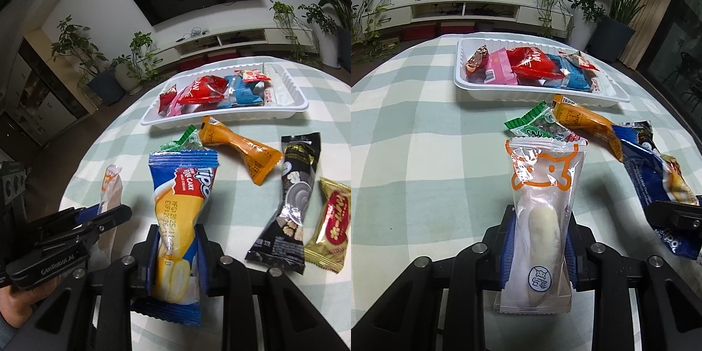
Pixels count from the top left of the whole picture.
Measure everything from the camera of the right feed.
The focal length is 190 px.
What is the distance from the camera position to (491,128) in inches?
8.18

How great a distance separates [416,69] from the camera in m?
0.25

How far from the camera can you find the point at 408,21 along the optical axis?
1.05 m

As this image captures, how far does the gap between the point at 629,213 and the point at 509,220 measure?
0.471ft

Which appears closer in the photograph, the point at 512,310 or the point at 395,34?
the point at 512,310

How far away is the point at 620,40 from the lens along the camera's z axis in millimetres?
1564

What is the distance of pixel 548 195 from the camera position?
11.0cm

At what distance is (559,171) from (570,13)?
2078mm

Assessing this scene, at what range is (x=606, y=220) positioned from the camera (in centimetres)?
17.4

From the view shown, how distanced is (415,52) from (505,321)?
17.32 inches

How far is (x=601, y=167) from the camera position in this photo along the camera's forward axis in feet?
0.69

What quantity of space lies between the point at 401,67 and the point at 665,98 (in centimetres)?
268.6

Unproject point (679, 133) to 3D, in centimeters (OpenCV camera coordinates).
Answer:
(34.2, -8.7, 32.8)

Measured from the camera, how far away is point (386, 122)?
0.18 metres

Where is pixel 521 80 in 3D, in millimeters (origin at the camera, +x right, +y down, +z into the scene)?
(-8, -126, 239)

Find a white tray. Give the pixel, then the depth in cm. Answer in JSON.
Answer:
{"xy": [512, 94], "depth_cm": 22.4}

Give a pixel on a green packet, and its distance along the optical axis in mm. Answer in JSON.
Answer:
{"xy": [540, 125], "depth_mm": 211}

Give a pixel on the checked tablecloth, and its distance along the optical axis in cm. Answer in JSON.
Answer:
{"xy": [402, 155], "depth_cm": 16.3}

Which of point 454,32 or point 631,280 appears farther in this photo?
point 454,32

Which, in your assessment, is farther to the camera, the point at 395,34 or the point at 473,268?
the point at 395,34

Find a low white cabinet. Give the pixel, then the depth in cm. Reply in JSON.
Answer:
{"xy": [468, 12], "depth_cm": 125.8}
